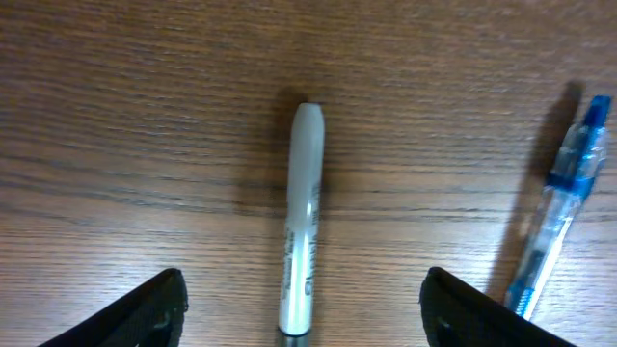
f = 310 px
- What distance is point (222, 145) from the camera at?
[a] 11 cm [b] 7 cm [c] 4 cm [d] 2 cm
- a
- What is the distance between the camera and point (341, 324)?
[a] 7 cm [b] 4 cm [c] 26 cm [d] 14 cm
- d
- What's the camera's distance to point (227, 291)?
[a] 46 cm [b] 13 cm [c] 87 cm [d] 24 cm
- b
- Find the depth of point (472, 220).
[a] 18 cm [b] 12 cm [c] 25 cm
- b
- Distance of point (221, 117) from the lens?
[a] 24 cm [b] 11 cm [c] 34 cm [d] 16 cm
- b
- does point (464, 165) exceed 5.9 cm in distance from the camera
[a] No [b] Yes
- b
